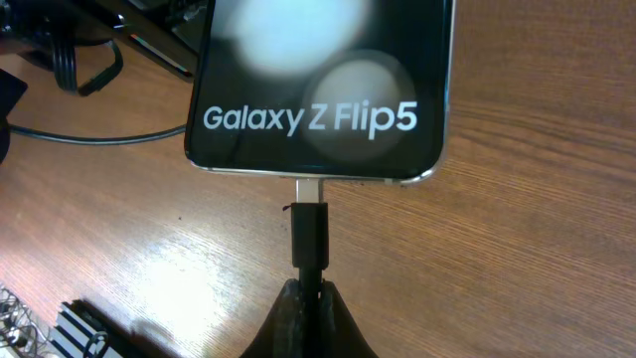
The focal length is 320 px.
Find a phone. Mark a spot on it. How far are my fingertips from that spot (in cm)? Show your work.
Where the fingertips would meet: pixel (314, 296), depth ≈ 9.5 cm
Phone: pixel (319, 104), depth ≈ 8.4 cm
Forward = object depth - fingertip depth = 8.4 - 9.5 = -1.1 cm
Right of the fingertips ≈ 0.1 cm
Down from the fingertips ≈ -5.4 cm
Distance = sqrt(forward^2 + right^2 + down^2) = sqrt((-1.1)^2 + 0.1^2 + (-5.4)^2) = 5.5 cm
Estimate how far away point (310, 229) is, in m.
0.09
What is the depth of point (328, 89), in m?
0.08
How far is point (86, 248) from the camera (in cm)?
45.0
